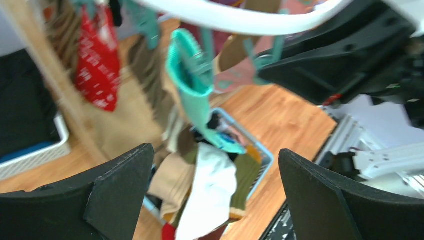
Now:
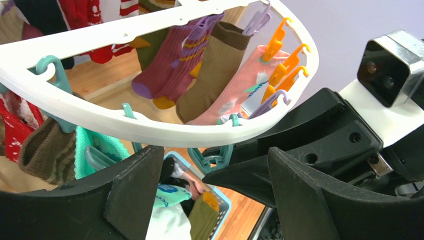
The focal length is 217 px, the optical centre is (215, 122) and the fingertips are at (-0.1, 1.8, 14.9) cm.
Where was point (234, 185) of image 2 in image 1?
[283, 81]
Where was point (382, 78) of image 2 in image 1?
out of view
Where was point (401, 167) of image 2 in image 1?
out of view
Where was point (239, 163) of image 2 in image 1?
[289, 58]
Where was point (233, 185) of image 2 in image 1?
[283, 81]
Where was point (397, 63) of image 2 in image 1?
out of view
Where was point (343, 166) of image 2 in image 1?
[379, 51]
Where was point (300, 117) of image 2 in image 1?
[339, 21]
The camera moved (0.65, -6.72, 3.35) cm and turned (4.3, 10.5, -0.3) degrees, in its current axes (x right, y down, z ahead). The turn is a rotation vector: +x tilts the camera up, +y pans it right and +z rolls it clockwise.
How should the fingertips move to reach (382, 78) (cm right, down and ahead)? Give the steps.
In image 1: out of view, so can't triangulate
Estimated depth ≈ 15.6 cm
Right of the camera ≈ 12.2 cm
Down from the camera ≈ -3.2 cm
Offset = (right, down, depth) − fingertips = (12.2, -3.2, 15.6) − (-0.1, 1.8, 14.9) = (12.3, -5.0, 0.7) cm
If I closed now, would that point be between the fingertips? no
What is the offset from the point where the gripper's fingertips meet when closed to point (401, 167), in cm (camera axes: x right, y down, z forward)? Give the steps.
In image 1: out of view, so can't triangulate
Estimated depth ≈ 18.3 cm
Right of the camera ≈ 16.0 cm
Down from the camera ≈ 3.9 cm
Offset = (right, down, depth) − fingertips = (16.0, 3.9, 18.3) − (-0.1, 1.8, 14.9) = (16.1, 2.1, 3.4) cm
If I closed now, would that point be between the fingertips? no
